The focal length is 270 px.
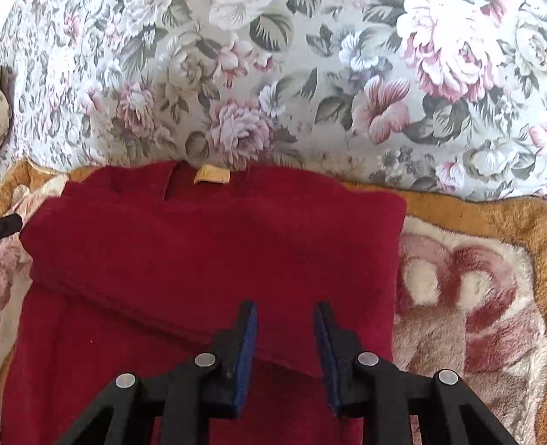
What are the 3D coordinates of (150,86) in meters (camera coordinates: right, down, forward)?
(-0.155, -0.174, 0.279)

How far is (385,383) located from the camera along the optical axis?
60 millimetres

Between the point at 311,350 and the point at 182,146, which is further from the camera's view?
the point at 182,146

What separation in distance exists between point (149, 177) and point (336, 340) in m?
0.302

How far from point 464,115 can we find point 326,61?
147 millimetres

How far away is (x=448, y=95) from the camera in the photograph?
0.644 ft

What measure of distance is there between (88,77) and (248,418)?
0.482 metres

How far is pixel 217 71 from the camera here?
25.4 cm

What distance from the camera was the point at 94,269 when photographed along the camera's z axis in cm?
20.0

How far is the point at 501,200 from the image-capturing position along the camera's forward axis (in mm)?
219

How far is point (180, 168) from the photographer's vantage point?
0.316 m

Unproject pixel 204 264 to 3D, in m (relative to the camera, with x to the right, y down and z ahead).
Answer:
(-0.052, 0.031, 0.194)

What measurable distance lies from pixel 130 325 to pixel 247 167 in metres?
0.213

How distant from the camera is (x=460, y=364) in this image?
0.133 meters

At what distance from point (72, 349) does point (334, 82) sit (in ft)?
1.130

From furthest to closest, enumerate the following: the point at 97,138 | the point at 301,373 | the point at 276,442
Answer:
the point at 97,138
the point at 301,373
the point at 276,442

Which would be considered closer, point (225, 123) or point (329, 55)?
point (329, 55)

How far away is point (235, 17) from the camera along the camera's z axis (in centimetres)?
22.7

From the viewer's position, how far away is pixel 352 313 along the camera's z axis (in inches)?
5.65

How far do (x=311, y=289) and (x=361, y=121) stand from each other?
173 mm

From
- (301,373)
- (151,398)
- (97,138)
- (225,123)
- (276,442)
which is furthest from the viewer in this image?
(97,138)

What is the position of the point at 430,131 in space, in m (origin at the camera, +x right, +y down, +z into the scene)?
(0.154, -0.092, 0.219)

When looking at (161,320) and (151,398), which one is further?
(161,320)
